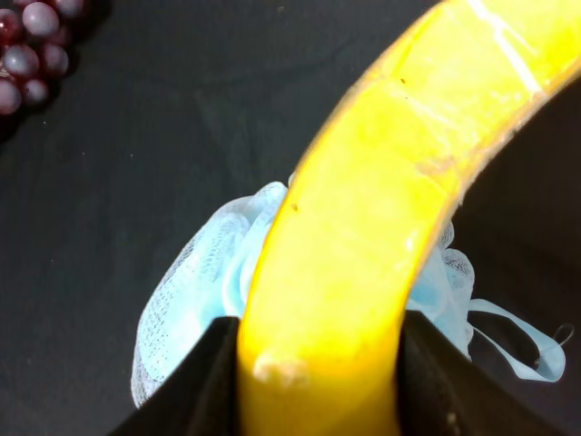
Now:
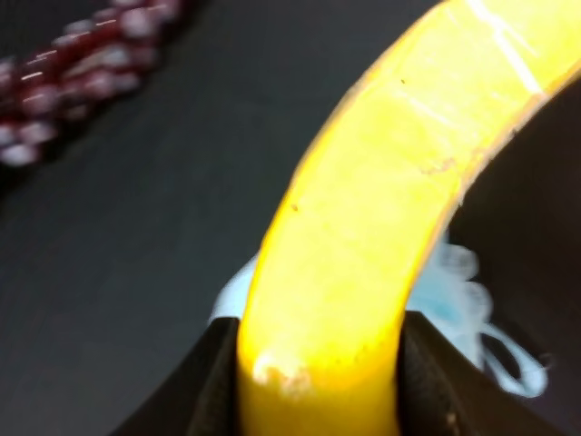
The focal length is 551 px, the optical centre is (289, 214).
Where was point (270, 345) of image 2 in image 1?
moved
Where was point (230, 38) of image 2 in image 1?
[147, 26]
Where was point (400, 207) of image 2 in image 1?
moved
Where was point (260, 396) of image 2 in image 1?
moved
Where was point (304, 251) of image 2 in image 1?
moved
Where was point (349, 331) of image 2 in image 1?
moved
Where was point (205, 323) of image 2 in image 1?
hidden
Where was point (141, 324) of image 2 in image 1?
[87, 364]
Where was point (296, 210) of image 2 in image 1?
moved
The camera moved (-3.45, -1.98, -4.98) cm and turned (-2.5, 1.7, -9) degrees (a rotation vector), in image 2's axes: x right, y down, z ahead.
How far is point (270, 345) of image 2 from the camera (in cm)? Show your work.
In image 1: it moved, so can't triangulate
Depth by eye ~ 8.9 cm
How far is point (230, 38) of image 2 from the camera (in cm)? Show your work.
In image 1: (147, 26)
Lens distortion: small
Corrected for the turn = (147, 26) rotated by (2.5, -1.7, 9) degrees = (161, -25)
Parallax in x = 161 - 230 = -69 px
Pixels from centre = 161 - 289 = -128 px
Depth = (focal length * move right - pixels from centre * move ahead) / parallax = (551 * (-3.45) - (-128) * (-4.98)) / (-69) = (-1900.95 - 637.44) / (-69) = -2538.39 / (-69) = 36.8 cm
